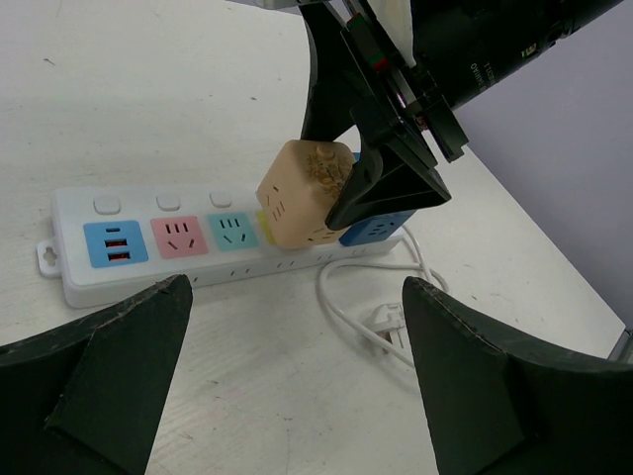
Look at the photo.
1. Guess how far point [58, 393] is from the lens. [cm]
7.4 cm
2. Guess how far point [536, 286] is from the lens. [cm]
51.8 cm
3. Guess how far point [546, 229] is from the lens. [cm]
66.2 cm
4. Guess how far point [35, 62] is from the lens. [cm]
34.7 cm
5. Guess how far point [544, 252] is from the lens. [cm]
58.4 cm
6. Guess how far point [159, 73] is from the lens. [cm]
41.7 cm
